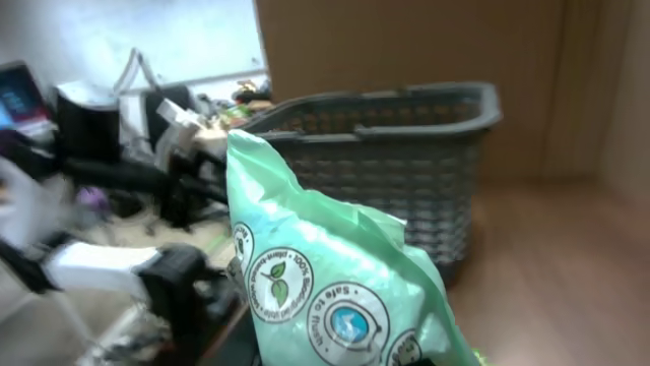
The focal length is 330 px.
Prompt: Which way is the grey moulded-plastic basket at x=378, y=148, left or right of the gripper jaws? Format: JSON
Response: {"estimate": "right"}

Prompt: In gripper-forward terms, how far away is the grey moulded-plastic basket from the tips, in cm? Format: JSON
Response: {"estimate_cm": 36}

